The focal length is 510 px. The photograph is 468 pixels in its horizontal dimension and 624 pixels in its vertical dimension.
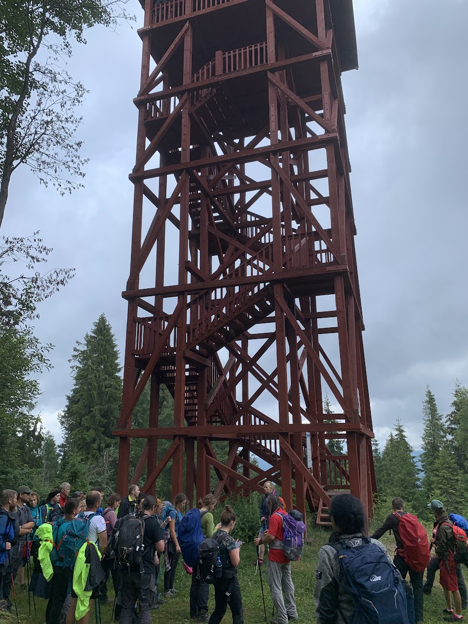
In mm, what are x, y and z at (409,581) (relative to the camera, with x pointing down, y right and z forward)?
(4080, 2653, 7746)

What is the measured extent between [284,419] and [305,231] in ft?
19.0

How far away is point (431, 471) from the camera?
45.4 meters

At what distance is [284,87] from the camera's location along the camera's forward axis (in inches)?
568

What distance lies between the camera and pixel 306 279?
1349cm

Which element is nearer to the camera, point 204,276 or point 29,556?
point 29,556

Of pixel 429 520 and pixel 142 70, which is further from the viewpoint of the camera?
pixel 429 520

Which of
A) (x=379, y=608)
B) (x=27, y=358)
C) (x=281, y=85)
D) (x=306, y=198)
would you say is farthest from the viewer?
(x=27, y=358)

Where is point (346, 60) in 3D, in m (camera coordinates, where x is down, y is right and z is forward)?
(-10.01, 4.47, 20.34)

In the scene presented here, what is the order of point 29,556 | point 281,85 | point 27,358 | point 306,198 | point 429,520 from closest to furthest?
1. point 29,556
2. point 281,85
3. point 306,198
4. point 27,358
5. point 429,520

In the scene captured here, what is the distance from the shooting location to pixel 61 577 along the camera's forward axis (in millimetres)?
6250

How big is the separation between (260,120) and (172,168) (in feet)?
16.1

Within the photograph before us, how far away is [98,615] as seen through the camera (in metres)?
6.74

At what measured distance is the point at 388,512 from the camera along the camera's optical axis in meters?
16.7

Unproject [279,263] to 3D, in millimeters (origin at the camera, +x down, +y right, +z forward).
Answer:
(-1279, 1179, 13414)

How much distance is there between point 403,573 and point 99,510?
4.19 metres

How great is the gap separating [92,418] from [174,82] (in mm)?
25684

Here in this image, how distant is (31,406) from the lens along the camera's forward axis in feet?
83.6

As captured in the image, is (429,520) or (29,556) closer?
(29,556)

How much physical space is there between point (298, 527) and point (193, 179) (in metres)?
12.3

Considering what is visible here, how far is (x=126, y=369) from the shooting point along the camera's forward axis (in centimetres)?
1451

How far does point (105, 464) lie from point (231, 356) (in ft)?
65.1

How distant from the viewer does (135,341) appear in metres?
14.7
